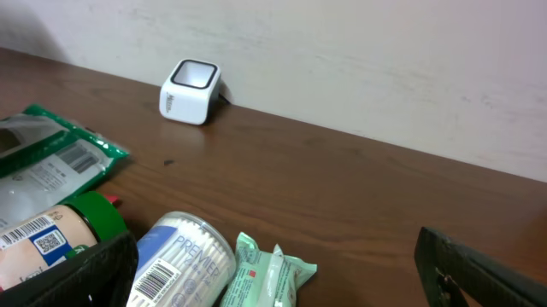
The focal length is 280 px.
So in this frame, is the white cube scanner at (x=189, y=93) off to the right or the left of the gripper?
left
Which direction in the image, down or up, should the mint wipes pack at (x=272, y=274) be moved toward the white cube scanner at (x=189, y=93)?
up
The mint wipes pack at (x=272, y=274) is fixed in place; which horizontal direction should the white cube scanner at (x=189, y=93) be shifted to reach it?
right
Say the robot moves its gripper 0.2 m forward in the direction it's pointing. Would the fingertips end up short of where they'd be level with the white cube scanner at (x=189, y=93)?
Yep
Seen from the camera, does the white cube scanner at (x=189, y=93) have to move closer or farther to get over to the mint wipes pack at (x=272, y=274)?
closer
